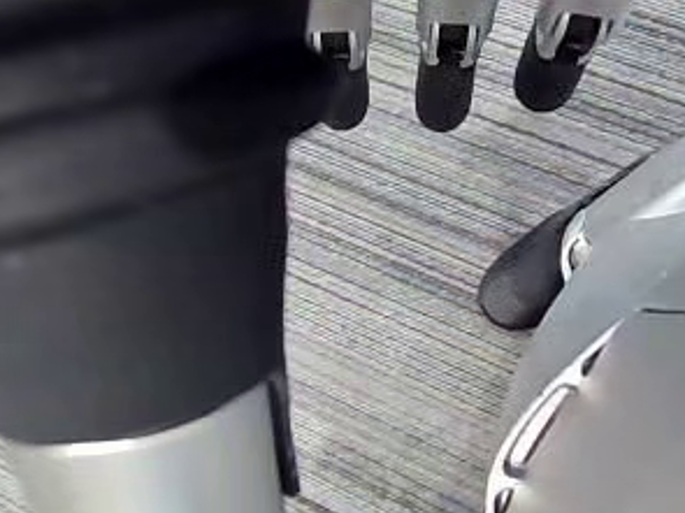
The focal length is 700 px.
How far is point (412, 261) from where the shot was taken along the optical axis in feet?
1.977

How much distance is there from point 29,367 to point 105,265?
12 millimetres

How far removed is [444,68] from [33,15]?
0.174 metres

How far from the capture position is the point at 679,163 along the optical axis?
0.827ft

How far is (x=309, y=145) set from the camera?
640mm

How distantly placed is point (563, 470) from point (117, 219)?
0.127m

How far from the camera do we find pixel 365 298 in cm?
60.8

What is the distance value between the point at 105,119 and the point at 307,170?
0.592 m

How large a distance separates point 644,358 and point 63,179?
0.135m

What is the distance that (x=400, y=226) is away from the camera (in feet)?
1.998

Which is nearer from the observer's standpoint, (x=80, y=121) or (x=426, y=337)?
(x=80, y=121)

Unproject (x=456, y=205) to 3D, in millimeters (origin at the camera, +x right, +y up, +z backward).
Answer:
(98, 43, -599)

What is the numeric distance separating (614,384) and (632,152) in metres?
0.463

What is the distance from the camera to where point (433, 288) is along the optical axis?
0.595 m

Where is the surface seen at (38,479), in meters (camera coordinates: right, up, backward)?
(-0.028, -0.021, -0.064)

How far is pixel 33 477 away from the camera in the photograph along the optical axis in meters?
0.065

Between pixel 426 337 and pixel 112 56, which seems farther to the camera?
pixel 426 337

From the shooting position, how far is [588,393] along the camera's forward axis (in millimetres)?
159

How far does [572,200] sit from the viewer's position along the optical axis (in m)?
0.576

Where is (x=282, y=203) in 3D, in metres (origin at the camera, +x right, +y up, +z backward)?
(-0.005, 0.005, -0.063)

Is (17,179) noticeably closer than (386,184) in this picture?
Yes
